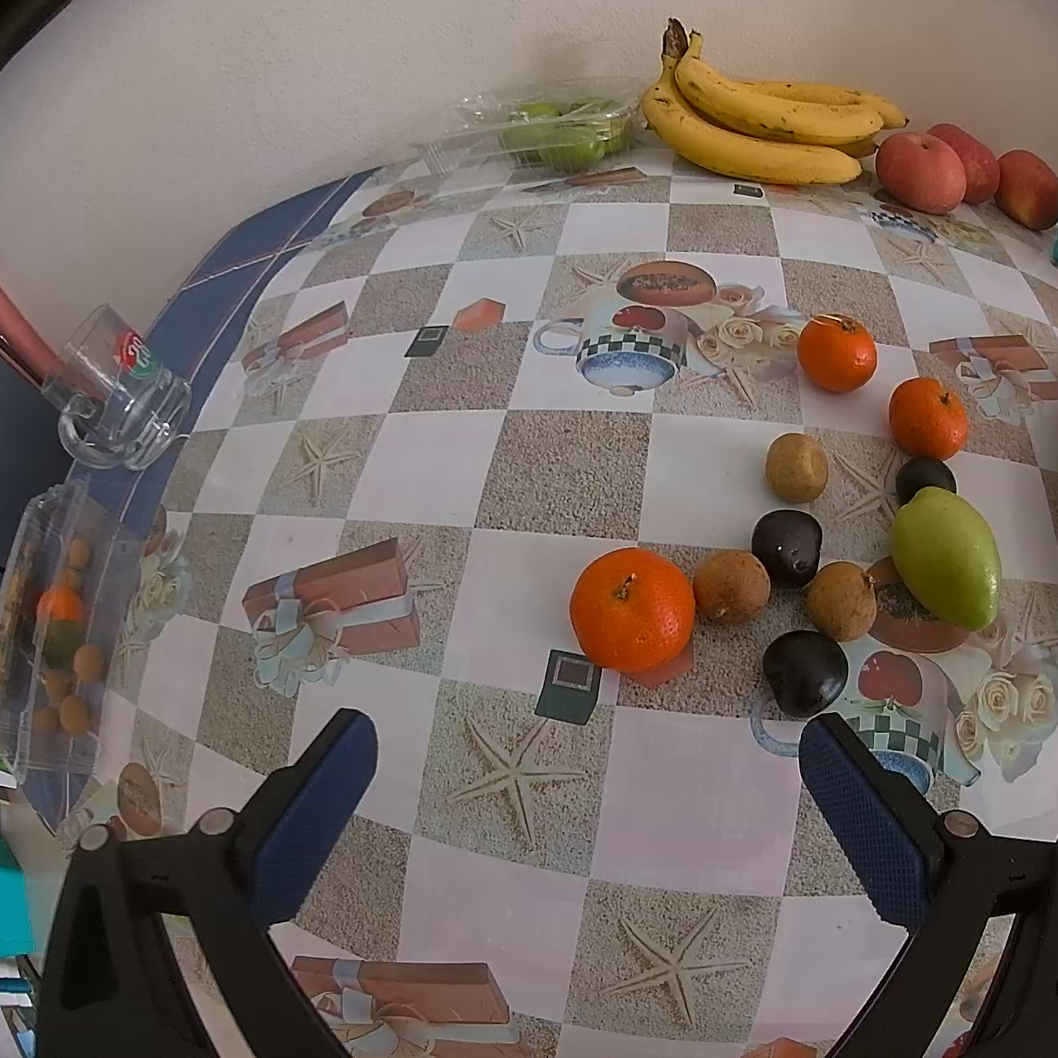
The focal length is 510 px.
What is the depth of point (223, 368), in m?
0.293
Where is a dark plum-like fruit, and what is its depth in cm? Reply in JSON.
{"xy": [922, 472], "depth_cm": 16.3}
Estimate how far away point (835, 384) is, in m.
0.190
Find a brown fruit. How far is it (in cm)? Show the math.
Position in the image: (733, 588)
Edge pixels: (732, 550), (732, 622)
Size in pixels = 622 - 550 = 72 px
True size ≈ 2.3 cm
Depth = focal length × true size / size in pixels = 510 × 2.3 / 72 = 16.3 cm
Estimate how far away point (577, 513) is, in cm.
19.8
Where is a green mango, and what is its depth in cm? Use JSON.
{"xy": [945, 550], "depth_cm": 13.8}
